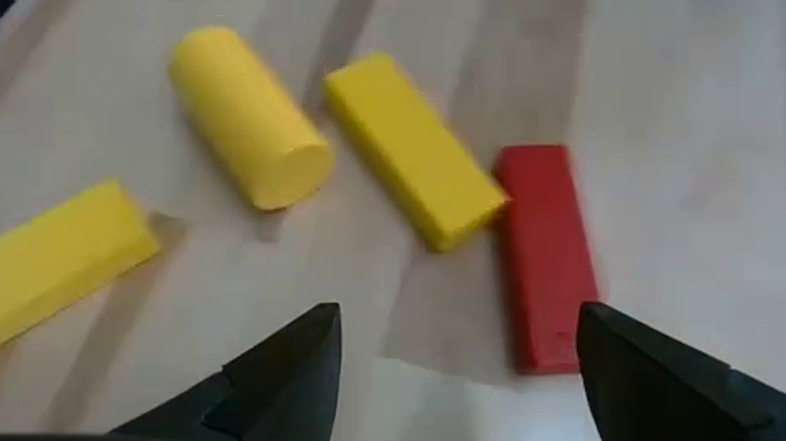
Operator: Find the depth of the yellow bar located at (412, 147).
Robot: The picture puts the yellow bar located at (412, 147) at a depth of 7.1 in.
Operator: How long is the yellow cylinder located at (251, 116) from one end to the other?
Robot: End to end, the yellow cylinder located at (251, 116) spans about 2.6 in.
Operator: Give your best guess for how wide the yellow bar located at (412, 147) is.
Robot: The width across the yellow bar located at (412, 147) works out to 1.2 in.
Operator: Give me the depth of the red block located at (546, 259).
Robot: The red block located at (546, 259) has a depth from the camera of 6.5 in.
